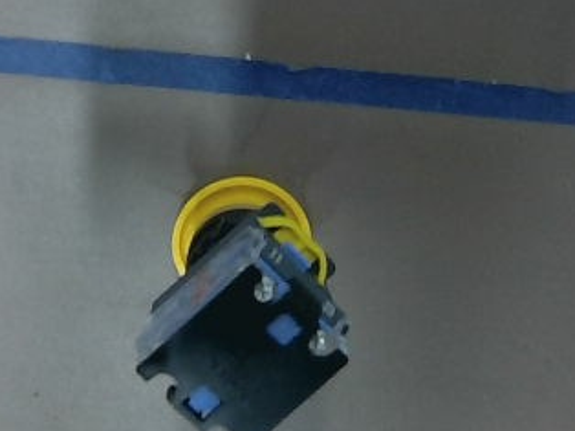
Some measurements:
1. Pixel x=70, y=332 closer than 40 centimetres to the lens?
yes
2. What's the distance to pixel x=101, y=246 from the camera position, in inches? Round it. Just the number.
10
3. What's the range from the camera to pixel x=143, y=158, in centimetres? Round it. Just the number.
23
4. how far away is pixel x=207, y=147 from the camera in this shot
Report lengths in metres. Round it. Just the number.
0.24
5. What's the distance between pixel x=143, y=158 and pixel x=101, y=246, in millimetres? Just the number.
28
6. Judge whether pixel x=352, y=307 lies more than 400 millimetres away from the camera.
no
